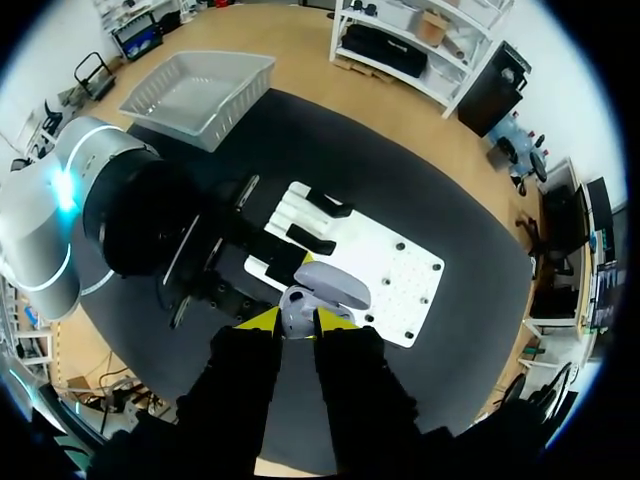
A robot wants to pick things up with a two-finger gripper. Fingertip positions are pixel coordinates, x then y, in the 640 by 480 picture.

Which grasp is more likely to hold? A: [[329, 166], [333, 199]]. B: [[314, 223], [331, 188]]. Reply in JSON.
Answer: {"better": "B", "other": "misses"}

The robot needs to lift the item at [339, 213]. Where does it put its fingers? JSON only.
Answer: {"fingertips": [[321, 219], [332, 196]]}

